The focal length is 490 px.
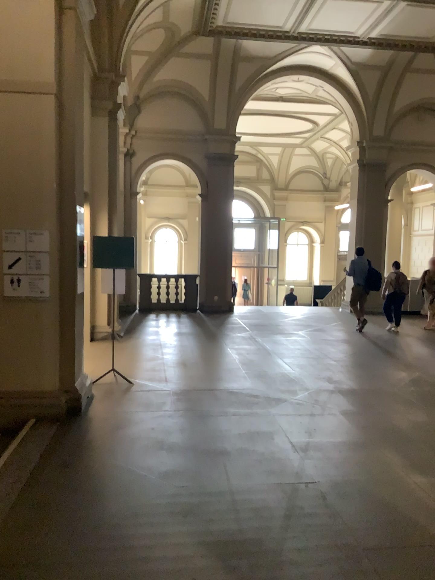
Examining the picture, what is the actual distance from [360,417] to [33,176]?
397 cm

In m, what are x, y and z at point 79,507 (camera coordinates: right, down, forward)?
(-0.87, 1.42, 3.08)

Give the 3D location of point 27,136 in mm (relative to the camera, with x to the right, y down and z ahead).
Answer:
(-1802, -1406, 4617)

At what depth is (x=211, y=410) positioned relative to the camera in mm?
4988

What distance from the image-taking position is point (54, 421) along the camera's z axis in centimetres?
458

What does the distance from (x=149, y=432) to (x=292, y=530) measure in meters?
1.80

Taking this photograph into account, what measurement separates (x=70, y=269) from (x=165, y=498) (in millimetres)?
2520

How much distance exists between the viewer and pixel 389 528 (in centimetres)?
294

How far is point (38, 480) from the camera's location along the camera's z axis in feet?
11.3

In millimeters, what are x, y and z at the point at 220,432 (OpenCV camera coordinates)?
(29, 1346, 4379)

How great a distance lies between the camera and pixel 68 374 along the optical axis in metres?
4.90

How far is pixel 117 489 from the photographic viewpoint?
331 cm

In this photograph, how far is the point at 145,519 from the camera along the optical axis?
9.68ft

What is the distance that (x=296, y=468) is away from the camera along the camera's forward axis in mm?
3697

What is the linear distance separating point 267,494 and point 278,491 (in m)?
0.09

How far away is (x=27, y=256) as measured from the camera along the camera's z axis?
184 inches

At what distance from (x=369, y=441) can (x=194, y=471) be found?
1.65 meters
